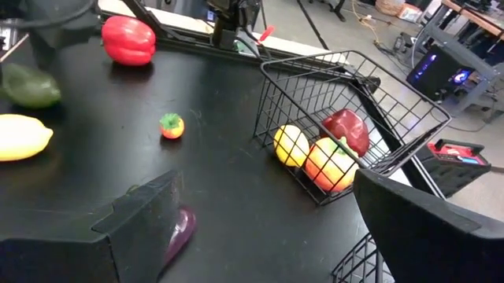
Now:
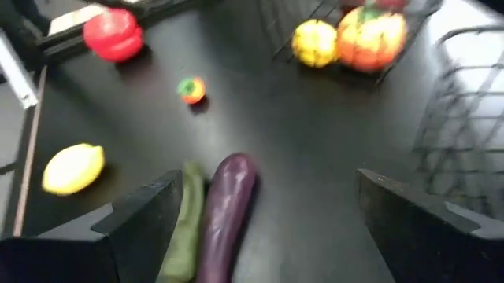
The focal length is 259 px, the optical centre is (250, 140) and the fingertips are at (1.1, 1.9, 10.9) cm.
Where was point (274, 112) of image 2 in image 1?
[233, 183]
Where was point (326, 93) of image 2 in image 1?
[282, 189]
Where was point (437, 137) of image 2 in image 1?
[352, 271]
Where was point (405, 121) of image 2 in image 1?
[338, 243]
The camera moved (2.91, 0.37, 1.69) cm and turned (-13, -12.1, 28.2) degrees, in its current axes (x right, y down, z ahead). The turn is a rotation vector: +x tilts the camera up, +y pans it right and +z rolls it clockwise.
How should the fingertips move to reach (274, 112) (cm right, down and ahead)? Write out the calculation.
Same point in image 1: (233, 183)
Lens distortion: small
Corrected for the turn = (233, 183) rotated by (13, 12.1, -28.2) degrees = (294, 116)
Disparity in x = 294 - 274 = 20 px
Pixels from centre = 294 - 250 = 44 px
Depth = (focal length * move right - pixels from centre * move ahead) / disparity = (259 * 2.91 - 44 * 1.69) / 20 = (753.69 - 74.36) / 20 = 679.33 / 20 = 34.0 cm
Right of the camera = (x - centre x) * depth / focal length = (274 - 250) * 34.0 / 259 = 3.2 cm
Down from the camera = (y - centre y) * depth / focal length = (112 - 140) * 34.0 / 259 = -3.7 cm
Offset = (right, down, depth) - fingertips = (3.2, -3.7, 34.0) - (1.1, 1.9, 10.9) = (2.1, -5.6, 23.1) cm
Would the fingertips close on that exact spot? no
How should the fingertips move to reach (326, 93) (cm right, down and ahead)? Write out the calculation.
Same point in image 1: (282, 189)
Lens distortion: small
Corrected for the turn = (282, 189) rotated by (13, 12.1, -28.2) degrees = (343, 97)
Disparity in x = 343 - 326 = 17 px
Pixels from centre = 343 - 250 = 93 px
Depth = (focal length * move right - pixels from centre * move ahead) / disparity = (259 * 2.91 - 93 * 1.69) / 17 = (753.69 - 157.17) / 17 = 596.52 / 17 = 35.1 cm
Right of the camera = (x - centre x) * depth / focal length = (326 - 250) * 35.1 / 259 = 10.3 cm
Down from the camera = (y - centre y) * depth / focal length = (93 - 140) * 35.1 / 259 = -6.4 cm
Offset = (right, down, depth) - fingertips = (10.3, -6.4, 35.1) - (1.1, 1.9, 10.9) = (9.2, -8.3, 24.2) cm
Would the fingertips close on that exact spot? no
